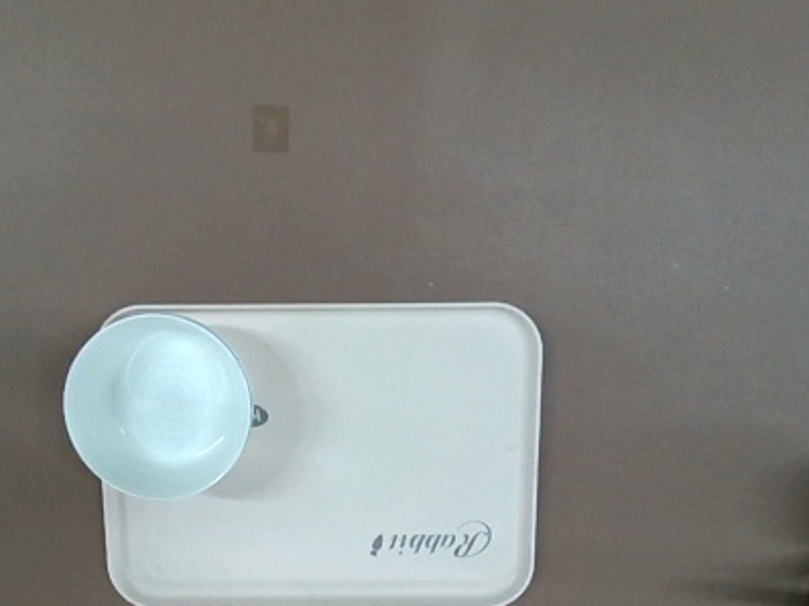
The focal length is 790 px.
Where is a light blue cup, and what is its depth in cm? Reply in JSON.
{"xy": [155, 389], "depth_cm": 53.4}
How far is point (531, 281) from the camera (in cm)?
53.7
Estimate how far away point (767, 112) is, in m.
0.514
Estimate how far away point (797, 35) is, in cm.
50.5
